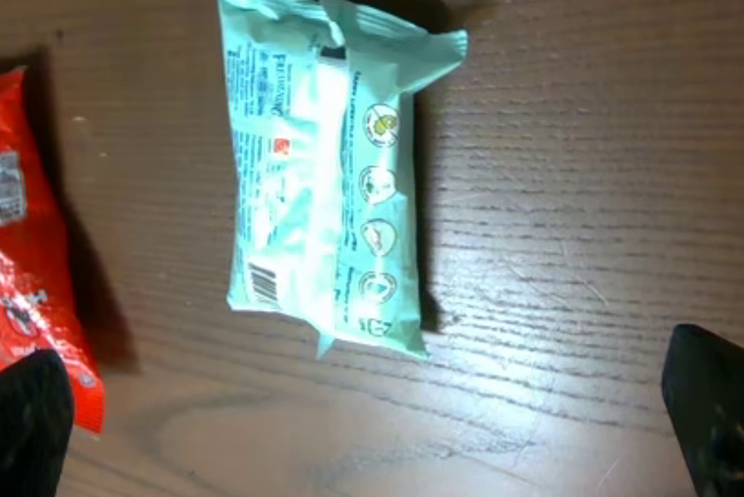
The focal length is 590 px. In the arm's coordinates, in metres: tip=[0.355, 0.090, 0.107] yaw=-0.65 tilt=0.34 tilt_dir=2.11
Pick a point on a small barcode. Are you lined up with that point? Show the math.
Small barcode: at (262, 281)
Where the gripper would land: (461, 176)
Offset right in the picture ≈ -0.067 m
Offset up in the picture ≈ -0.041 m
Picture right, in the arm's axes = (cos(yaw), sin(yaw)) = (cos(-0.65), sin(-0.65)) = (0.796, -0.605)
Picture up, in the arm's axes = (-sin(yaw), cos(yaw)) = (0.605, 0.796)
Move = offset right * picture right + offset up * picture up = -0.067 * (0.796, -0.605) + (-0.041) * (0.605, 0.796) = (-0.078, 0.008) m
New position = tip + move = (0.355, 0.090) + (-0.078, 0.008) = (0.277, 0.098) m
Distance to move = sqrt((-0.078)^2 + 0.008^2) = 0.078 m
Lined up (within 0.02 m)? 0.078 >= 0.02, so no
